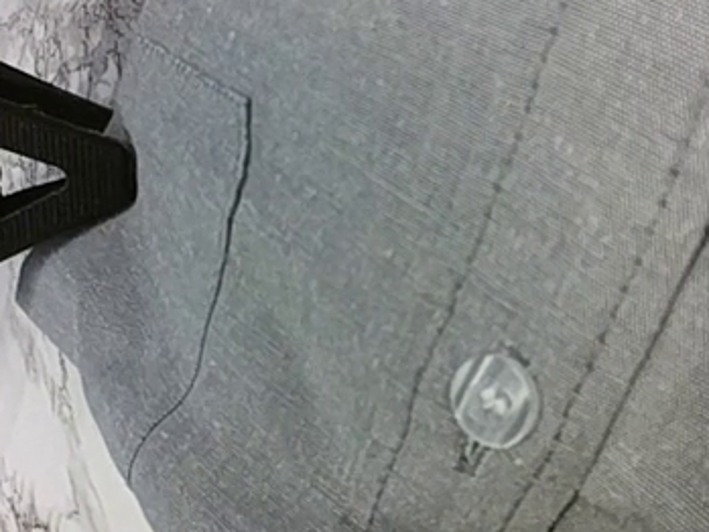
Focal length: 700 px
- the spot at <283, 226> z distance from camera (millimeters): 136
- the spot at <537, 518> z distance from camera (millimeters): 90
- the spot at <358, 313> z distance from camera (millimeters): 119
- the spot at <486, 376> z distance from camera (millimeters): 98
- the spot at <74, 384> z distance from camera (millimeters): 229
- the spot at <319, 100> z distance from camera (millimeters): 131
